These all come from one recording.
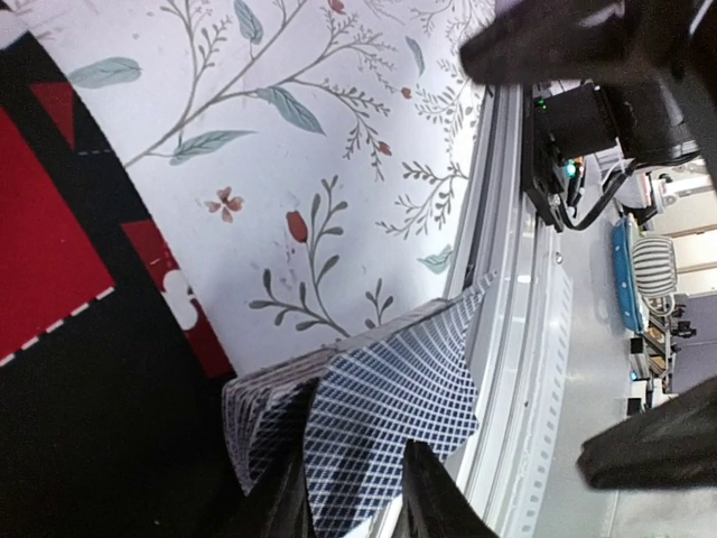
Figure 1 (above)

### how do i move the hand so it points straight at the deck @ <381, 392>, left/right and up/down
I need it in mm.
7 to the right, 12 up

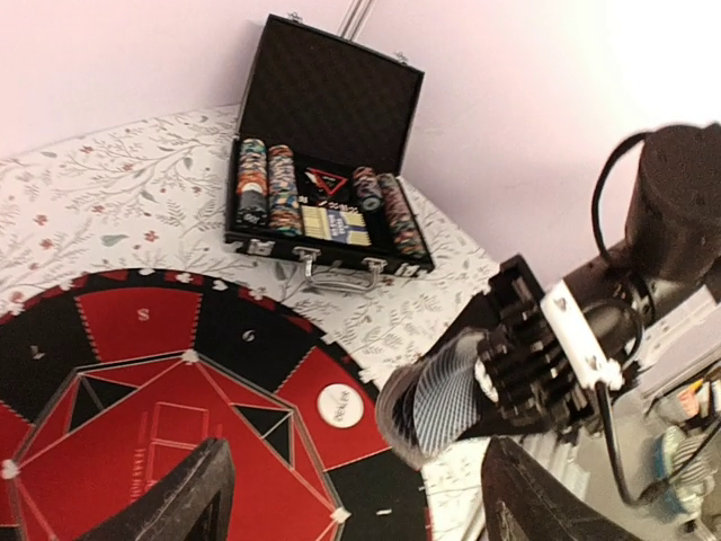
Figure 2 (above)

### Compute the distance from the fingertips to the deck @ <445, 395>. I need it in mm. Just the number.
86

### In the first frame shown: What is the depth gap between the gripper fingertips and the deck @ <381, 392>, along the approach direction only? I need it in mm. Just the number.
14

